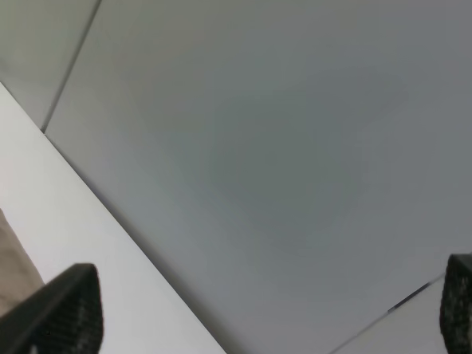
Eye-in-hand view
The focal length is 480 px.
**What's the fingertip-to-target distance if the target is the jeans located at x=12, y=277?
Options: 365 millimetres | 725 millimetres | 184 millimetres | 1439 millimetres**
365 millimetres

